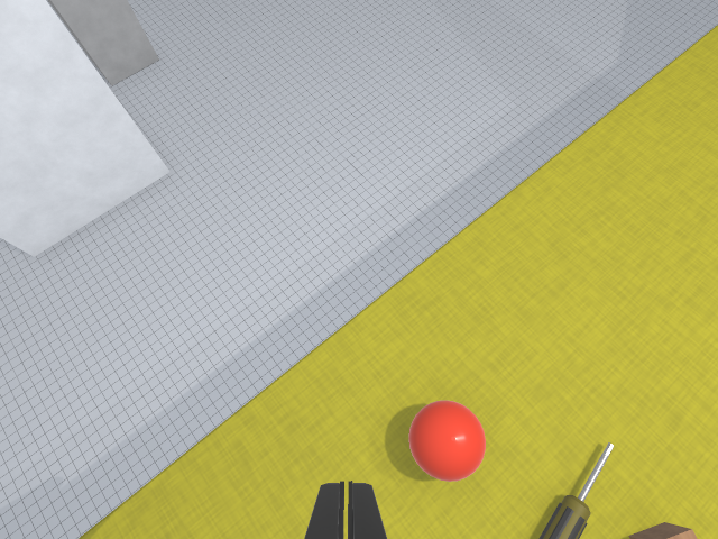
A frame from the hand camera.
distance from the ball at (447, 440) to the screwdriver at (573, 509)?
a. 0.053 meters
b. 0.111 meters
Answer: b
distance from the point at (40, 382) to the point at (264, 67)?
a. 0.341 meters
b. 2.506 meters
c. 1.289 meters
d. 0.663 meters
Answer: c
distance from the point at (644, 417) to the point at (653, 246)?
a. 0.288 meters
b. 0.162 meters
c. 0.513 meters
Answer: b
distance from the point at (206, 268) to the point at (329, 57)?
a. 0.241 meters
b. 1.879 meters
c. 0.948 meters
d. 0.478 meters
Answer: c
Please compare the ball at (447, 440) and the point at (206, 268) and say which is nearer to the camera.
a. the point at (206, 268)
b. the ball at (447, 440)
Answer: b
Could you estimate how far the screwdriver at (573, 509) is from the camera?
a. 0.439 meters
b. 0.313 meters
Answer: b
I want to know how far the point at (644, 417) is from the camera.
a. 0.219 meters
b. 0.136 meters
c. 0.569 meters
d. 0.353 meters
Answer: d
